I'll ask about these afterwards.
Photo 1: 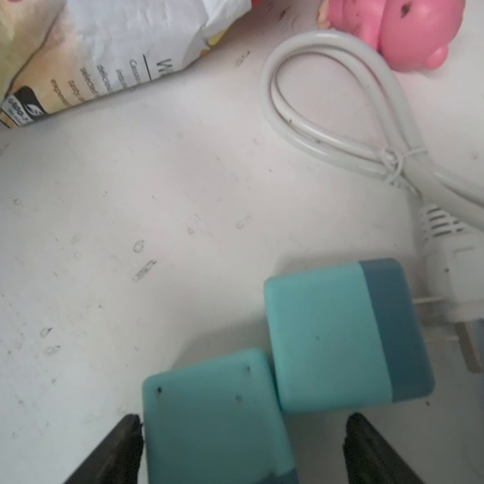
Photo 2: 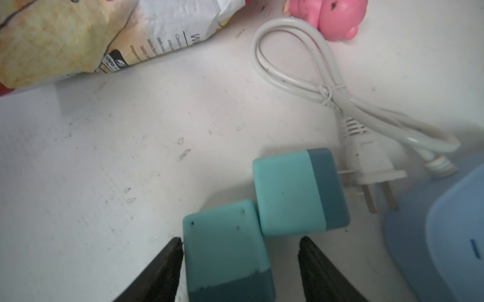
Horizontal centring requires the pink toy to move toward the left.
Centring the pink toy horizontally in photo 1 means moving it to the left.
